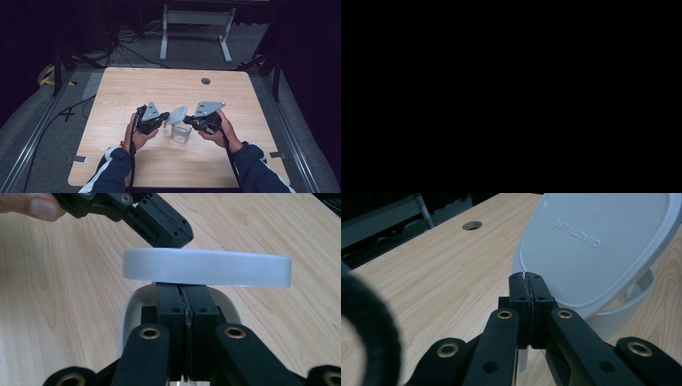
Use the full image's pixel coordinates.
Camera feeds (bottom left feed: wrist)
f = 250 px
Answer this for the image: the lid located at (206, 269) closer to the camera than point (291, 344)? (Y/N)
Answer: Y
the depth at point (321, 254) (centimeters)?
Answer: Around 36.7 cm.
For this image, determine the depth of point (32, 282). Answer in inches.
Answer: I'd say 10.0 in.
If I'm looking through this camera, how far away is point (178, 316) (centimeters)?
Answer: Estimated at 7.7 cm.
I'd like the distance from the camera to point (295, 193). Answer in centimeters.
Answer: 44.8 cm or so.
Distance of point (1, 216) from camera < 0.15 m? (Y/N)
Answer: N
